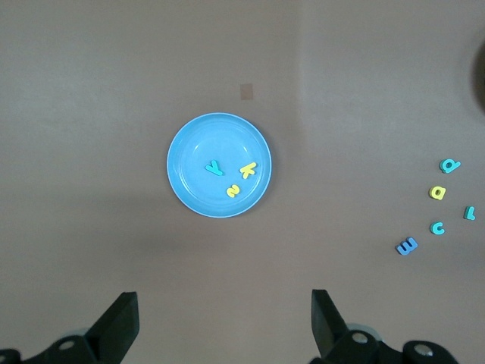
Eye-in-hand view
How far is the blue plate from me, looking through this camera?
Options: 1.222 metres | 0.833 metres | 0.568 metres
0.568 metres

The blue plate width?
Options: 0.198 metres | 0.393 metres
0.198 metres

